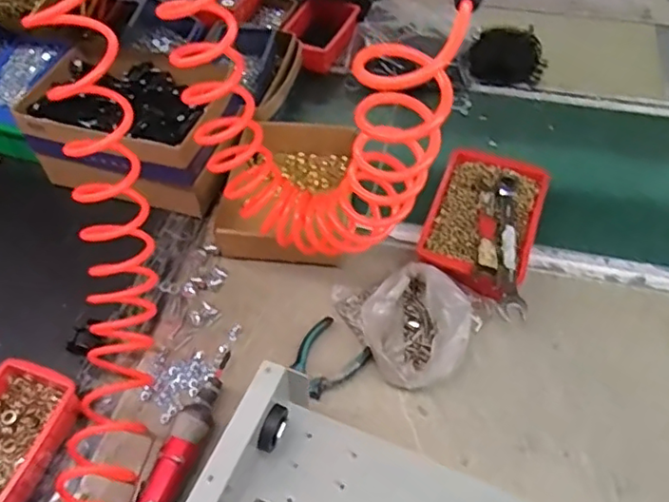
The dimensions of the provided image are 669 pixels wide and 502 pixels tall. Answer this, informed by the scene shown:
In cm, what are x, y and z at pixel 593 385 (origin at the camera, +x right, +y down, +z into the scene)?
(30.1, 15.7, 70.4)

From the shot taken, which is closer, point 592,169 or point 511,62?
point 592,169

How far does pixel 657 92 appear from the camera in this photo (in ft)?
3.34

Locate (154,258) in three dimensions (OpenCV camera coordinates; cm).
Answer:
(-24.7, 1.0, 80.7)

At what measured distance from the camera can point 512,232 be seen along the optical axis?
29.59 inches

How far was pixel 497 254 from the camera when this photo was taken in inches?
28.83

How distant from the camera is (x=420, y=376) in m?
0.68

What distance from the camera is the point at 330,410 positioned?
2.201 feet

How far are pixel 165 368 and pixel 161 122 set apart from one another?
36.8 centimetres

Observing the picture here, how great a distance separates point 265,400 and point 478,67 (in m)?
0.70

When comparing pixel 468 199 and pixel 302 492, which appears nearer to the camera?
pixel 302 492

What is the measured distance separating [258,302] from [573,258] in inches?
16.73

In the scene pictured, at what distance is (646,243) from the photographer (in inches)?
32.92

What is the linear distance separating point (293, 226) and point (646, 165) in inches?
22.84

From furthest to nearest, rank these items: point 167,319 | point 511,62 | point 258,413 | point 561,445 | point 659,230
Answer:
point 511,62
point 659,230
point 167,319
point 561,445
point 258,413

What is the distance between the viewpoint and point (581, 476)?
0.65 m

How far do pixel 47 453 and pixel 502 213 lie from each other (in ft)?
1.98

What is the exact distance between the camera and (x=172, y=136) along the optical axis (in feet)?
2.69

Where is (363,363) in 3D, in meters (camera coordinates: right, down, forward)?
(0.034, 0.133, 0.704)

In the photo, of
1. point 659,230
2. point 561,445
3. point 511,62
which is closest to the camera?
point 561,445

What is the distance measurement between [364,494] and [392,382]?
0.441ft

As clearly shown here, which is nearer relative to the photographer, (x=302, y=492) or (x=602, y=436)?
(x=302, y=492)

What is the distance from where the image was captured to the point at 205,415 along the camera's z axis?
665 millimetres
